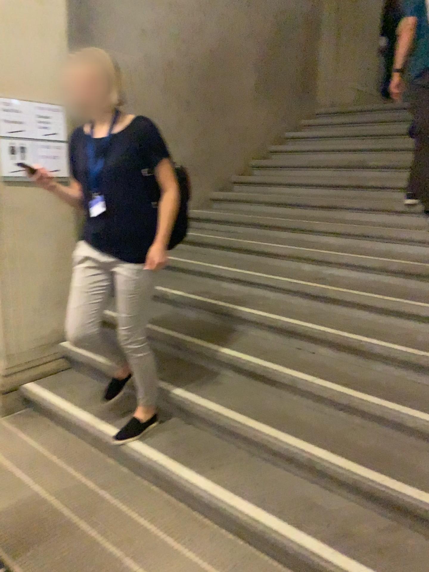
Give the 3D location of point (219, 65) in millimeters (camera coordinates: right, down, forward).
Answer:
(49, -1959, 4320)

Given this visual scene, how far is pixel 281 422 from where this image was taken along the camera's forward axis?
2268 millimetres

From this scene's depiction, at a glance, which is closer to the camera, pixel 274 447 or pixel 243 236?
pixel 274 447

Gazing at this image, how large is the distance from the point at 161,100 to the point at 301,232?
158cm

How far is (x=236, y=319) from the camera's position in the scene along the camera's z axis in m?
3.03

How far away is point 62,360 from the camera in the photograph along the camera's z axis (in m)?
3.09

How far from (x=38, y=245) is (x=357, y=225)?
223cm

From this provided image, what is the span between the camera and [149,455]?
86.6 inches

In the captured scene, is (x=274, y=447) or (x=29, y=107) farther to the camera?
(x=29, y=107)

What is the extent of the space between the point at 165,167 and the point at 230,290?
1369 mm

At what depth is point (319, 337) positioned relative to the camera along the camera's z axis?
265cm

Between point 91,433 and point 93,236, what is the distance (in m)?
1.06

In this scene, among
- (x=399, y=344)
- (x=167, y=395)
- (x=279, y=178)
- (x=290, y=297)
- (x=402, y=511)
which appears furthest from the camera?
(x=279, y=178)

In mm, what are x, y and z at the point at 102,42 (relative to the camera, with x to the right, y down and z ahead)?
(-808, -1730, 3455)

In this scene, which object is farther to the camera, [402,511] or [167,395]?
[167,395]

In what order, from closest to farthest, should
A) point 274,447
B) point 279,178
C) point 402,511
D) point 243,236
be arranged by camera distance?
1. point 402,511
2. point 274,447
3. point 243,236
4. point 279,178

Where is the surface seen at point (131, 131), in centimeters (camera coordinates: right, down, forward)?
(-36, -64, 207)

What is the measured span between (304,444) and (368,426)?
0.33m

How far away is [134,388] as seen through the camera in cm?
280

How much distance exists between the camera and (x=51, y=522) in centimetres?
199

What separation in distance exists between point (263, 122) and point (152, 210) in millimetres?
3125

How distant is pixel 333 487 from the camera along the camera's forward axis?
2.00 meters

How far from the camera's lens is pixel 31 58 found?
2.70 metres
